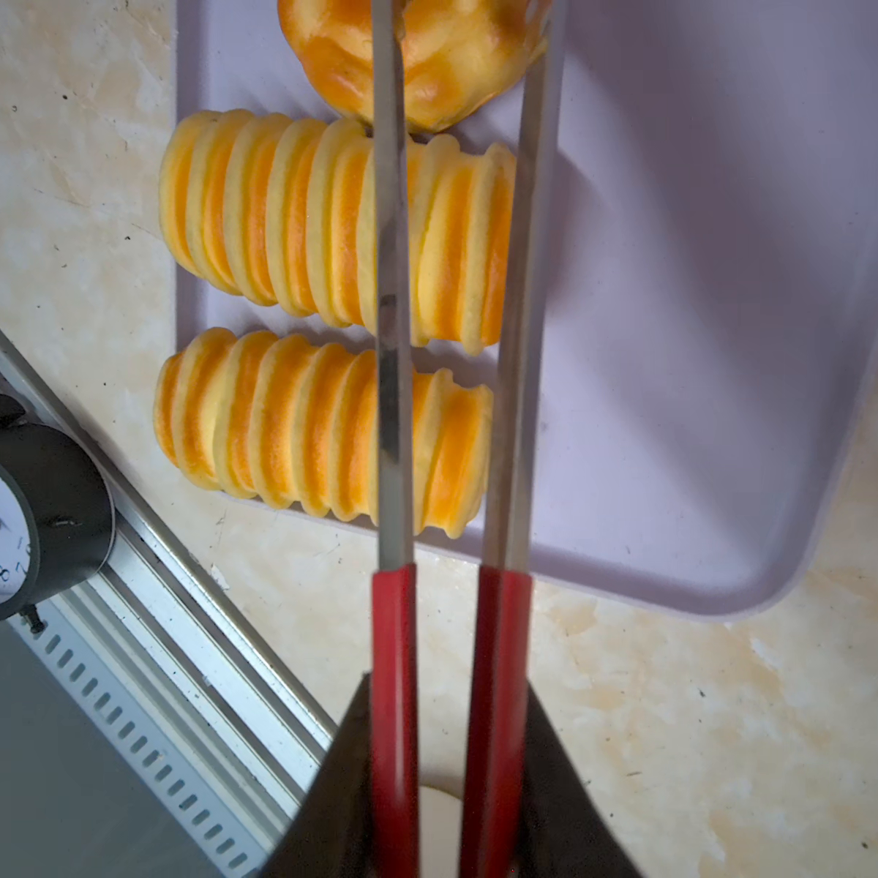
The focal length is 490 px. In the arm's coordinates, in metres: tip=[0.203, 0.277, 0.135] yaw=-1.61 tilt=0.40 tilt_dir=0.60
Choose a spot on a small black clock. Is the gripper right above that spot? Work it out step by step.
Small black clock: pixel (1, 501)
Where the gripper would land: (505, 508)
Error right in the image ≈ -0.244 m
Error up in the image ≈ -0.005 m
Image right, in the arm's axes = (cos(yaw), sin(yaw)) = (cos(-1.61), sin(-1.61)) = (-0.039, -0.999)
Image up, in the arm's axes = (-sin(yaw), cos(yaw)) = (0.999, -0.039)
Move = error right * image right + error up * image up = -0.244 * (-0.039, -0.999) + (-0.005) * (0.999, -0.039) = (0.005, 0.244) m
New position = tip + move = (0.203, 0.277) + (0.005, 0.244) = (0.208, 0.521) m
Length of the move = sqrt(0.005^2 + 0.244^2) = 0.244 m
Lined up (within 0.02 m)? 0.244 >= 0.02, so no
